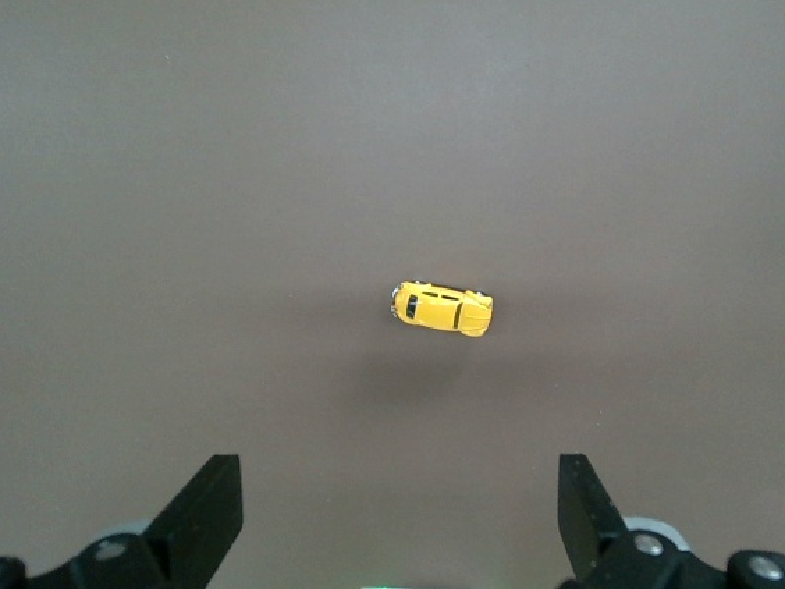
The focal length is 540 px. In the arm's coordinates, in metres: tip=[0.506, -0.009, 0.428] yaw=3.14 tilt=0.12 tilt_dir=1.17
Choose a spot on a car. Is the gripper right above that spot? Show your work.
Car: at (443, 311)
Where the gripper would land: (445, 237)
Error right in the picture: about -0.003 m
Error up in the picture: about -0.073 m
Picture right, in the arm's axes = (cos(yaw), sin(yaw)) = (cos(3.14), sin(3.14)) = (-1.000, 0.002)
Picture up, in the arm's axes = (-sin(yaw), cos(yaw)) = (-0.002, -1.000)
Move = error right * picture right + error up * picture up = -0.003 * (-1.000, 0.002) + (-0.073) * (-0.002, -1.000) = (0.003, 0.073) m
Goal = tip + move = (0.506, -0.009) + (0.003, 0.073) = (0.509, 0.064) m
Length of the move = sqrt(0.003^2 + 0.073^2) = 0.073 m
Lined up (within 0.02 m)? 0.073 >= 0.02, so no
